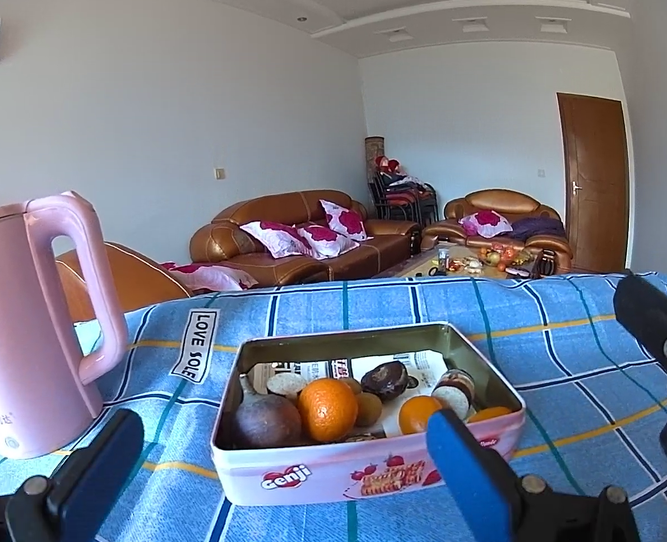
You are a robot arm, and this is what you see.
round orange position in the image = (328, 408)
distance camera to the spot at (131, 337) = 34.0 cm
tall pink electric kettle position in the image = (19, 323)
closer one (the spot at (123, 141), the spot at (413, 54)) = The spot at (123, 141)
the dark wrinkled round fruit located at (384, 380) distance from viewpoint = 26.7 cm
